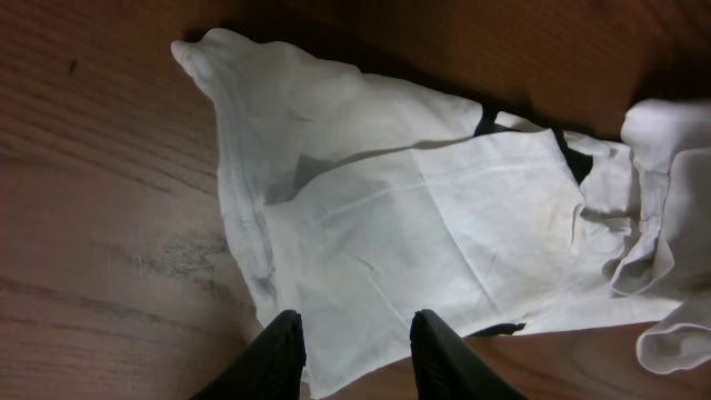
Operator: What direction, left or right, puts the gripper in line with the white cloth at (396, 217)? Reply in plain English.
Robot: To line up with the white cloth at (396, 217), the gripper must shift right.
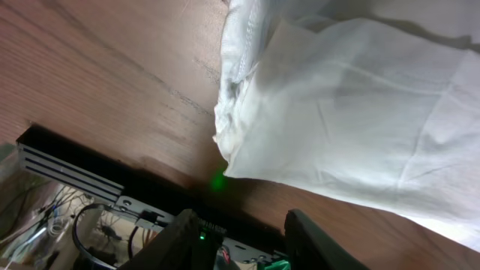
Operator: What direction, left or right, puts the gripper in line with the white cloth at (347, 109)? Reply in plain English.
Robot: To line up with the white cloth at (347, 109), the gripper must shift right.
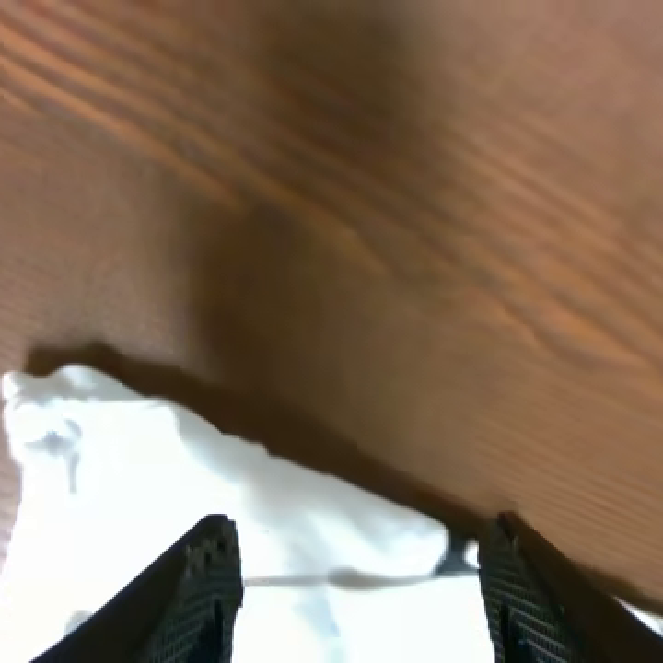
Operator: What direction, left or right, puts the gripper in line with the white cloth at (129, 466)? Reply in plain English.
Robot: To line up with the white cloth at (129, 466), the gripper must shift left.
